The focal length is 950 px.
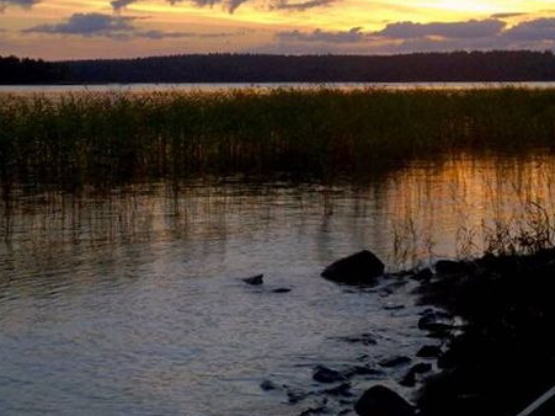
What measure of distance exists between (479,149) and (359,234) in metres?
16.7

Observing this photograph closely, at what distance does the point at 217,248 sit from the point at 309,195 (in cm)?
714

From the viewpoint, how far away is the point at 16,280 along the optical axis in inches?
630

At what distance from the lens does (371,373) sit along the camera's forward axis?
1127 centimetres

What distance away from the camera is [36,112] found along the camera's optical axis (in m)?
28.8

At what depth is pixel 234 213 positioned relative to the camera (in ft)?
74.4

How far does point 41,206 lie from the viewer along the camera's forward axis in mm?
23457

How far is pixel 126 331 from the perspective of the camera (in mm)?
12960

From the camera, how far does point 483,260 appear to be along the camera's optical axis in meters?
16.4

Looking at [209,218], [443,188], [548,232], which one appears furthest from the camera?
[443,188]

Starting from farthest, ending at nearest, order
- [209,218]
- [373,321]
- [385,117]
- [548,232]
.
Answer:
[385,117]
[209,218]
[548,232]
[373,321]

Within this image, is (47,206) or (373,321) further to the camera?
(47,206)

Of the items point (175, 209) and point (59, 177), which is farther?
point (59, 177)

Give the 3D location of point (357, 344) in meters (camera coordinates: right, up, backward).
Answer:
(1.03, -1.75, -12.47)

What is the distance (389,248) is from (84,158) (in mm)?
12805

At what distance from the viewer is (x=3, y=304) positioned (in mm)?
14373

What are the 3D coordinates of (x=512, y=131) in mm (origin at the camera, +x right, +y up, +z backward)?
(9677, 3197, -39366)

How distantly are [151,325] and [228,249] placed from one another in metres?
5.52

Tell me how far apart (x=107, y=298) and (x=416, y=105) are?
29.3m

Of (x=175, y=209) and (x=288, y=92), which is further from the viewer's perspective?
(x=288, y=92)

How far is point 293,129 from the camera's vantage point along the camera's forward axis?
35.3 m

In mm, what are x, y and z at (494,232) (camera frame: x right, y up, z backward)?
(4480, -481, -19921)

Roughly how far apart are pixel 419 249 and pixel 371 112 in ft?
70.2
